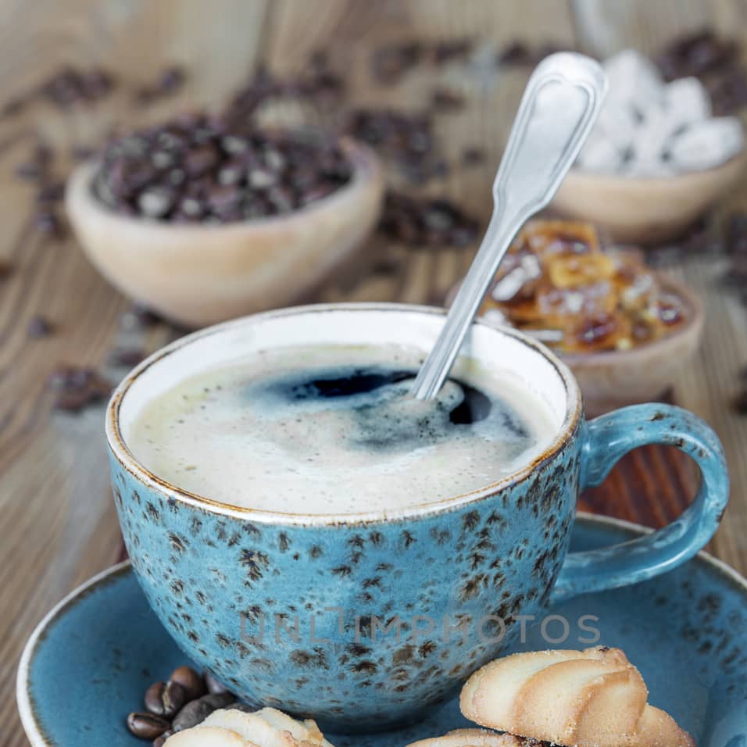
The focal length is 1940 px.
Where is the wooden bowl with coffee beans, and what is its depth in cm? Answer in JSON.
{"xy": [223, 216], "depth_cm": 61.9}
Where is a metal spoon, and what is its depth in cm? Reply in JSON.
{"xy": [521, 187], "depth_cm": 44.6}
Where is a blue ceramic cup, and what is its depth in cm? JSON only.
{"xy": [387, 564], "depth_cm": 36.9}
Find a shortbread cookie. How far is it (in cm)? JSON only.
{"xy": [576, 704], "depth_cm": 37.9}
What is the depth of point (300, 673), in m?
0.388
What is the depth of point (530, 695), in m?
0.380
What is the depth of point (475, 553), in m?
0.376
